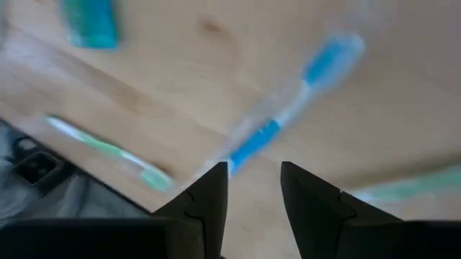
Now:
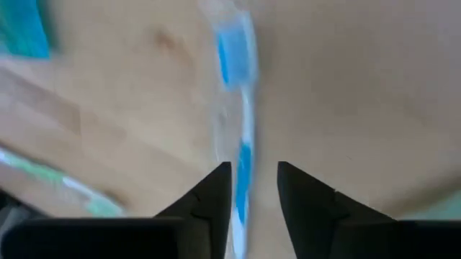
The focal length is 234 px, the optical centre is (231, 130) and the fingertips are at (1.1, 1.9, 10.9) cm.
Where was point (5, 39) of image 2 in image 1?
[79, 31]
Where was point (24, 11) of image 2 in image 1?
[95, 9]
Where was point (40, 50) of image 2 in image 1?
[108, 41]
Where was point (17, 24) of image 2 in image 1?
[89, 20]
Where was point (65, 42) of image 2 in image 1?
[128, 34]
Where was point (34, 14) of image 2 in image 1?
[103, 12]
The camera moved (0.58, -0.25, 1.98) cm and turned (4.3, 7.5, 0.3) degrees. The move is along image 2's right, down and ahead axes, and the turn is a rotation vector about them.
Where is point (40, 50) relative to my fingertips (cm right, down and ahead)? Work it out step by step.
Same point in image 1: (108, 41)
Lens distortion: small
Corrected for the turn = (108, 41) rotated by (-4.3, -7.5, -0.3) degrees = (69, 55)
Parallax in x = 69 - 40 = 29 px
Pixels from centre = 69 - 231 = -162 px
Depth = (focal length * move right - pixels from centre * move ahead) / parallax = (234 * 0.58 - (-162) * 1.98) / 29 = (135.72 - (-320.76)) / 29 = 456.48 / 29 = 15.7 cm
Right of the camera ~ -13.0 cm
Down from the camera ~ -5.5 cm
From the fingertips = (right, down, depth) - fingertips = (-13.0, -5.5, 15.7) - (1.1, 1.9, 10.9) = (-14.1, -7.4, 4.8) cm
Between the fingers? no
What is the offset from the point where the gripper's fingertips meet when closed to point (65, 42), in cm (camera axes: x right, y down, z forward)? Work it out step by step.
Same point in image 1: (128, 34)
Lens distortion: small
Corrected for the turn = (128, 34) rotated by (-4.3, -7.5, -0.3) degrees = (92, 49)
Parallax in x = 92 - 65 = 27 px
Pixels from centre = 92 - 231 = -139 px
Depth = (focal length * move right - pixels from centre * move ahead) / parallax = (234 * 0.58 - (-139) * 1.98) / 27 = (135.72 - (-275.22)) / 27 = 410.94 / 27 = 15.2 cm
Right of the camera = (x - centre x) * depth / focal length = (65 - 231) * 15.2 / 234 = -10.8 cm
Down from the camera = (y - centre y) * depth / focal length = (42 - 130) * 15.2 / 234 = -5.7 cm
From the fingertips = (right, down, depth) - fingertips = (-10.8, -5.7, 15.2) - (1.1, 1.9, 10.9) = (-11.9, -7.6, 4.3) cm
Between the fingers? no
